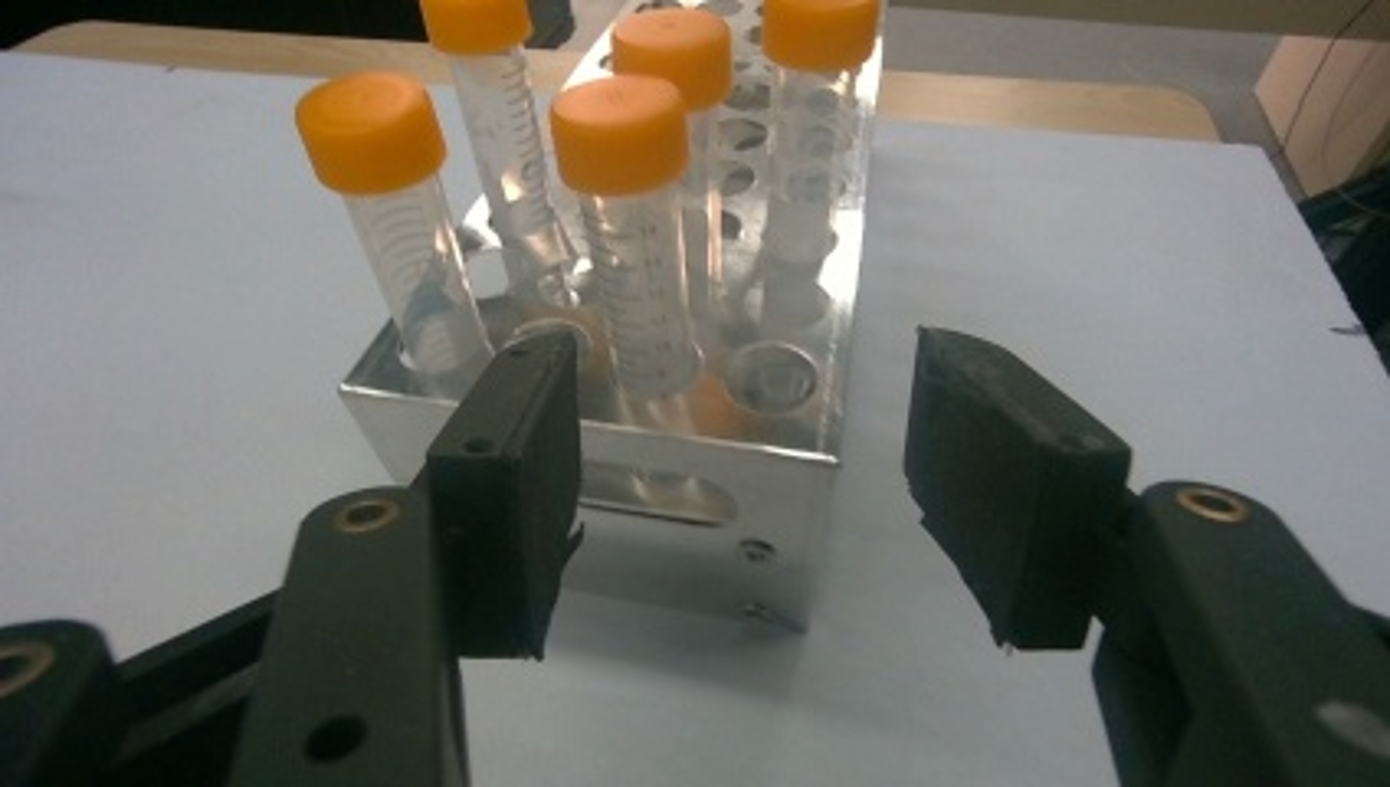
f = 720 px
What's the actual width across the orange cap near (365, 116)?
Answer:
19 mm
Can you tell how far the orange-capped tube near (614, 116) is from the camera?
Answer:
103 mm
